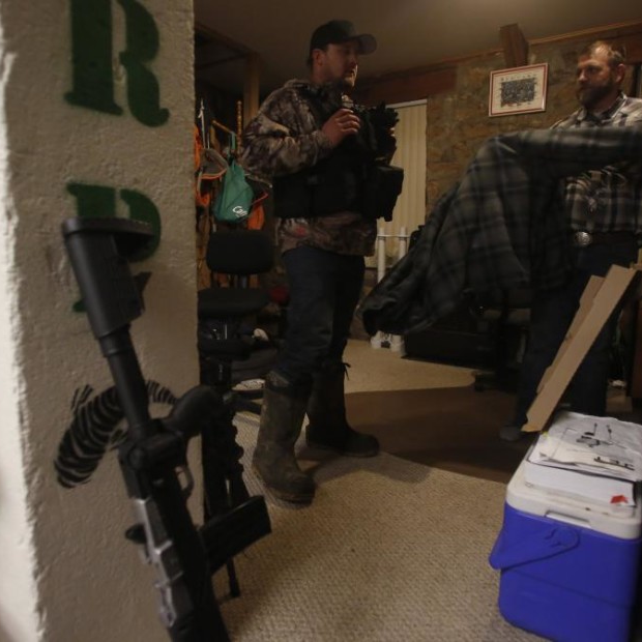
(1) Tell which is farther away: the black baseball cap or the cooler lid.
Solution: The black baseball cap.
(2) What's the distance to the man in camouflage jacket at (315,253) from the camera position (meters)?
Solution: 2.15 m.
(3) Between the two, the man in camouflage jacket at (315,253) and the black baseball cap, which is the larger?
Solution: The man in camouflage jacket.
(4) Report the depth value at the man in plaid shirt at (599,228). Report lengths in meters.
Solution: 2.33 m.
(5) Quick question, how long is the work boot at (282,442) (meters)?
Solution: 0.49 m.
(6) If I'm looking through this camera, how far away is the work boot at (282,442) (meters)?
Solution: 2.19 m.
